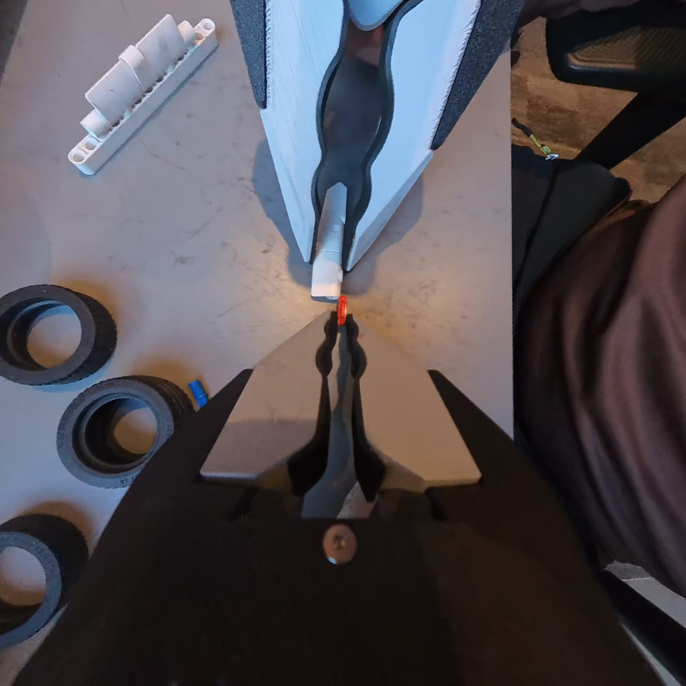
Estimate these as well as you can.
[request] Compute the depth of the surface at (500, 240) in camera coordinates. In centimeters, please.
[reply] 17.6 centimeters
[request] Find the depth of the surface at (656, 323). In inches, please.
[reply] 7.3 inches
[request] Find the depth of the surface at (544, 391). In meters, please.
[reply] 0.247 meters
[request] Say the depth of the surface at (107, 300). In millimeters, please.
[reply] 137 millimeters
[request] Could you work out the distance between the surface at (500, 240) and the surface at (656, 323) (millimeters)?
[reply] 116 millimeters
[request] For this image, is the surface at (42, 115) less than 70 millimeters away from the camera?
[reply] No
